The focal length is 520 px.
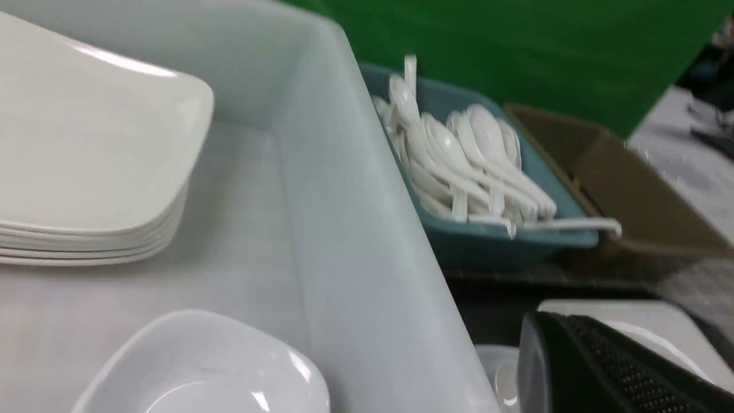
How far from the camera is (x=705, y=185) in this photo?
1111 millimetres

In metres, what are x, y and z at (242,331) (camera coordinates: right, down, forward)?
(-0.080, 0.075, 0.329)

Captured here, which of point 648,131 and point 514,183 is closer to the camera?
point 514,183

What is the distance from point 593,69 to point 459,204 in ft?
1.364

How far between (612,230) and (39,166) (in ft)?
1.789

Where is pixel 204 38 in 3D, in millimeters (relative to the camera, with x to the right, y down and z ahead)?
(-171, -182, 542)

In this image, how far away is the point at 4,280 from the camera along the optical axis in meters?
0.364

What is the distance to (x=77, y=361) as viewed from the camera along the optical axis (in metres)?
0.341

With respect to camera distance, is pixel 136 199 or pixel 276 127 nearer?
pixel 136 199

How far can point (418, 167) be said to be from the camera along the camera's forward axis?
1.868ft

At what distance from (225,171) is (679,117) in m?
1.382

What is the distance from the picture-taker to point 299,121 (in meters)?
0.560

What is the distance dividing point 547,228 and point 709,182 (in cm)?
81.4

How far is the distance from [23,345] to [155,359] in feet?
0.336

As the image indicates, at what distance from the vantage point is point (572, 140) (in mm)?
835

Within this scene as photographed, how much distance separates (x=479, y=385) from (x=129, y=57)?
1.481 ft

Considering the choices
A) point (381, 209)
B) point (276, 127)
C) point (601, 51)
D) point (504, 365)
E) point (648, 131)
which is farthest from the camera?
point (648, 131)

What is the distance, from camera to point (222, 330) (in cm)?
32.6

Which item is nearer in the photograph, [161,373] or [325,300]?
[161,373]

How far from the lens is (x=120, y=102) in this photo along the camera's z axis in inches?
19.09

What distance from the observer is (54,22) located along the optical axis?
1.662 feet

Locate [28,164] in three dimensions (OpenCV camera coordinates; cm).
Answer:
(-26.1, -3.7, 39.9)

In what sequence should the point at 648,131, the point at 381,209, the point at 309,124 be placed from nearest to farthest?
the point at 381,209 → the point at 309,124 → the point at 648,131
